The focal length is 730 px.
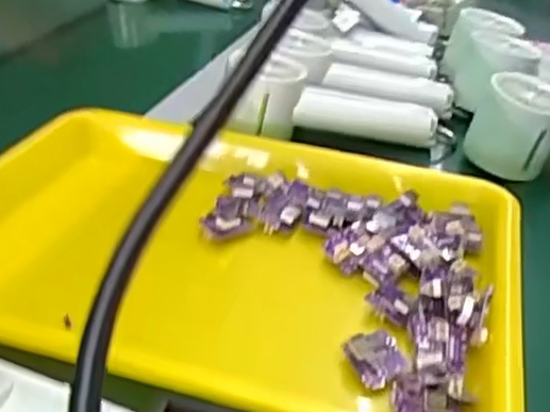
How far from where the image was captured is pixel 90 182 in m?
0.492

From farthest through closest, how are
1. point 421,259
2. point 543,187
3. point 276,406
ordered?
point 543,187 → point 421,259 → point 276,406

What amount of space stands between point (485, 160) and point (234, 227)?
222 millimetres

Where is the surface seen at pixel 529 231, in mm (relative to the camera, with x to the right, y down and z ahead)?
(199, 20, 575)

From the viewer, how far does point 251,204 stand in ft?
1.585

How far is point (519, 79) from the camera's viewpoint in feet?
1.853

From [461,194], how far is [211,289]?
18.4 centimetres

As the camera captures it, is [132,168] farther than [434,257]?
Yes

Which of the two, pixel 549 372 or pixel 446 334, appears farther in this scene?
pixel 549 372

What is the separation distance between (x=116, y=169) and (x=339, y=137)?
0.182 meters

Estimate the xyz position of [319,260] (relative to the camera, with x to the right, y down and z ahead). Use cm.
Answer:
(2.7, 3.3, 44.2)

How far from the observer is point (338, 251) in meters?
0.432

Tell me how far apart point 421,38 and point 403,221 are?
349mm

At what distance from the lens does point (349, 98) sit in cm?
59.1

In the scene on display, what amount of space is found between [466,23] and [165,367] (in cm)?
49.2

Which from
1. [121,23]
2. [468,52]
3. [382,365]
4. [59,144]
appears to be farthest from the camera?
[121,23]

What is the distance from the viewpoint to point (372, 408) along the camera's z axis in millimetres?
346

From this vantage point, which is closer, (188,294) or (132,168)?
(188,294)

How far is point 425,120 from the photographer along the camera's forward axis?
587 millimetres

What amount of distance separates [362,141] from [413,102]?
0.058 metres

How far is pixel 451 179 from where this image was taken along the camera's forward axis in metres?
0.498

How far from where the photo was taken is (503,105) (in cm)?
52.9

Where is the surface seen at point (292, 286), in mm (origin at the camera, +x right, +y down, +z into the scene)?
(10, 48, 436)
